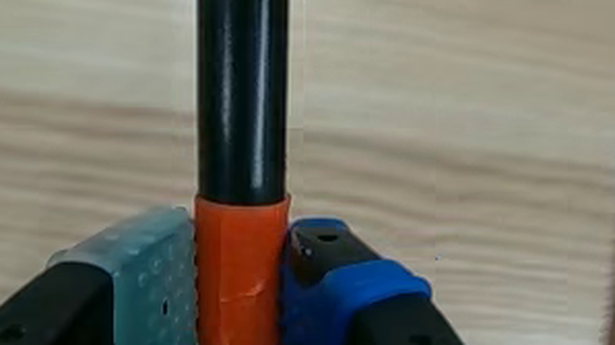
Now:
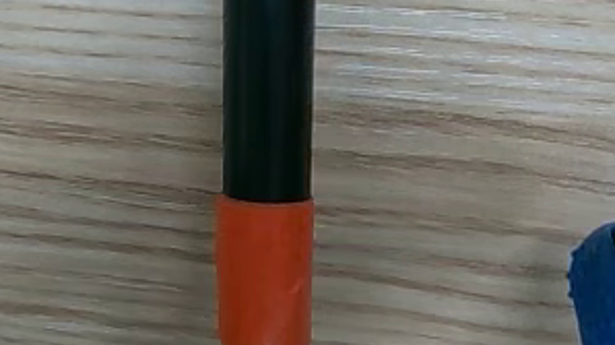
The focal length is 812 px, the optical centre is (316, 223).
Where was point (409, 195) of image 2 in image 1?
[129, 151]
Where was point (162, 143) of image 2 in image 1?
out of view
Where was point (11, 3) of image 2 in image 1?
out of view
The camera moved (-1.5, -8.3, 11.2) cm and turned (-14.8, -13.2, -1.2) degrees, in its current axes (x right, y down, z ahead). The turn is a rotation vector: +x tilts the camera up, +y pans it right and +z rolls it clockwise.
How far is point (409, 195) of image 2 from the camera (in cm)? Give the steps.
In image 1: (129, 151)
Lens distortion: small
With the camera's turn undone = (129, 151) rotated by (14.8, 13.2, 1.2) degrees = (319, -68)
Disparity in y = -68 - 195 = -263 px
Pixels from centre = -68 - 223 = -291 px
Depth = (focal length · move down - pixels from centre · move ahead) / disparity = (812 · (-8.3) - (-291) · 11.2) / (-263) = (-6739.6 - (-3259.2)) / (-263) = -3480.4 / (-263) = 13.2 cm
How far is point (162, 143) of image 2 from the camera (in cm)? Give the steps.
In image 1: out of view, so can't triangulate
Depth ≈ 12.9 cm
